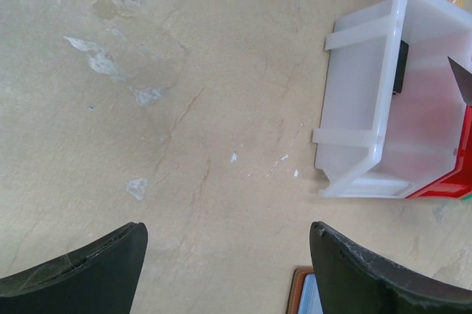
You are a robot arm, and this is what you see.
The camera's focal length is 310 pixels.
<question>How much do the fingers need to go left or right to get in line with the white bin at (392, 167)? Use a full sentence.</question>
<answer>The side-to-side move that centers the gripper on the white bin is 17.7 centimetres right.</answer>
